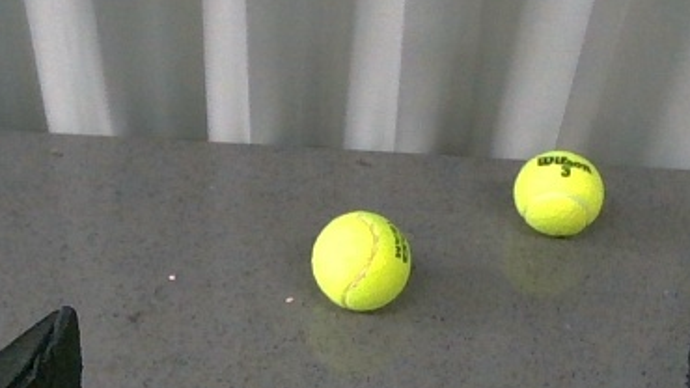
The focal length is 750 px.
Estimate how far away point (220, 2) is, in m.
0.641
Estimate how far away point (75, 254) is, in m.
0.553
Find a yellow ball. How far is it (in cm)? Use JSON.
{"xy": [558, 183], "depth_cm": 57.7}
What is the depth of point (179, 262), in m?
0.550
